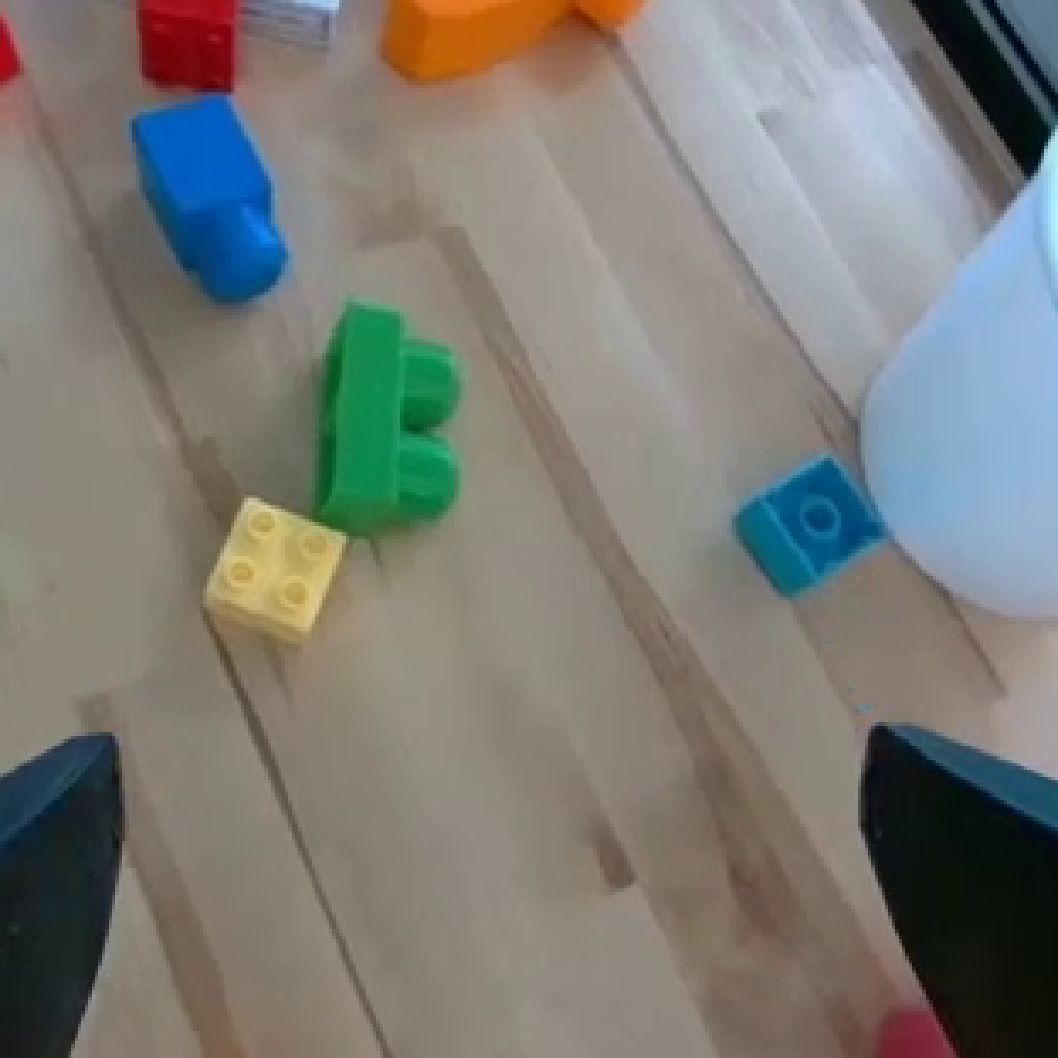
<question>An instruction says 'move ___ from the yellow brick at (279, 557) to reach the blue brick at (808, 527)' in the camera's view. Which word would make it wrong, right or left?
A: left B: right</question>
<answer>A</answer>
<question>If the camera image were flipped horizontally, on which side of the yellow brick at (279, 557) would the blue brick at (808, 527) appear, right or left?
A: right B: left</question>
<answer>B</answer>
